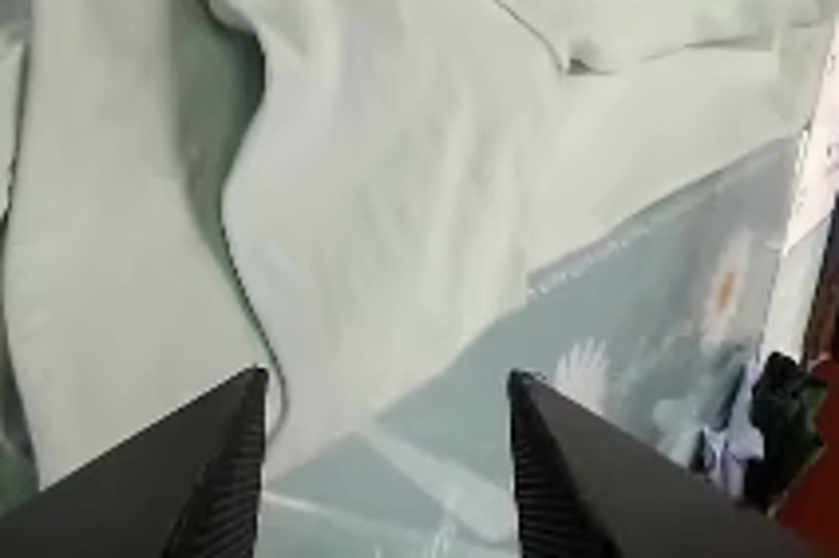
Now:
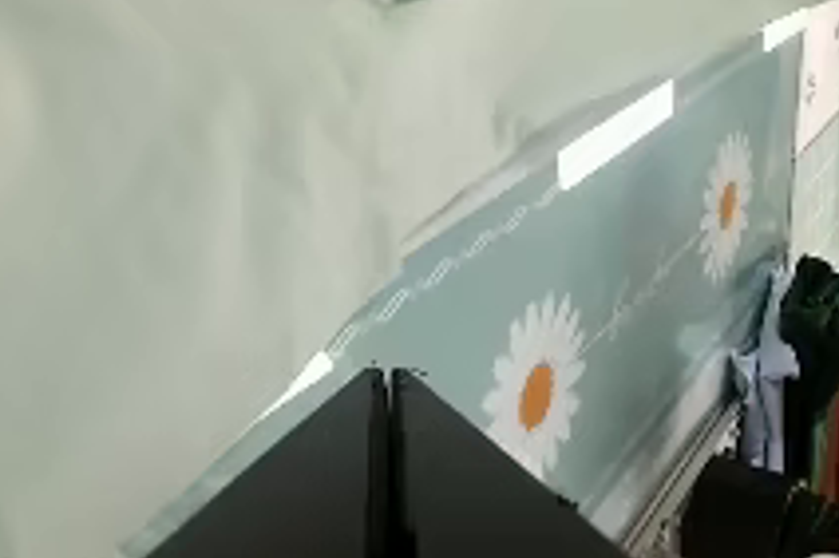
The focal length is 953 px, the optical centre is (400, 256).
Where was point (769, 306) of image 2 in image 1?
[741, 392]
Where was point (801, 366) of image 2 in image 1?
[765, 450]
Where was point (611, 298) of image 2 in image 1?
[631, 355]
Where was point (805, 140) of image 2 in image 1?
[790, 244]
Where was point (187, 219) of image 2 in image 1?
[373, 208]
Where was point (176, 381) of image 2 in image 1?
[334, 349]
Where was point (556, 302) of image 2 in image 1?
[593, 348]
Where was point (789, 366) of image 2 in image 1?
[755, 448]
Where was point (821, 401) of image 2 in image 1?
[779, 486]
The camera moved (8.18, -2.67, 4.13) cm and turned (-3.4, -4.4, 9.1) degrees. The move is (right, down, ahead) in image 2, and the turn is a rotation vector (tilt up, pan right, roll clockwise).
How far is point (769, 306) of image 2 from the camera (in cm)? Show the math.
Same point in image 1: (741, 392)
Lens distortion: small
Corrected for the turn = (741, 392) rotated by (3.4, 4.4, -9.1) degrees = (837, 275)
Parallax in x = 837 - 769 = 68 px
Pixels from centre = 837 - 400 = 437 px
Depth = (focal length · move right - pixels from centre · move ahead) / parallax = (953 · 8.18 - 437 · 4.13) / 68 = (7795.54 - 1804.81) / 68 = 5990.73 / 68 = 88.1 cm
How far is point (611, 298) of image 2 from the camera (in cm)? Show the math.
Same point in image 1: (631, 355)
Lens distortion: small
Corrected for the turn = (631, 355) rotated by (3.4, 4.4, -9.1) degrees = (718, 256)
Parallax in x = 718 - 611 = 107 px
Pixels from centre = 718 - 400 = 318 px
Depth = (focal length · move right - pixels from centre · move ahead) / parallax = (953 · 8.18 - 318 · 4.13) / 107 = (7795.54 - 1313.34) / 107 = 6482.2 / 107 = 60.6 cm
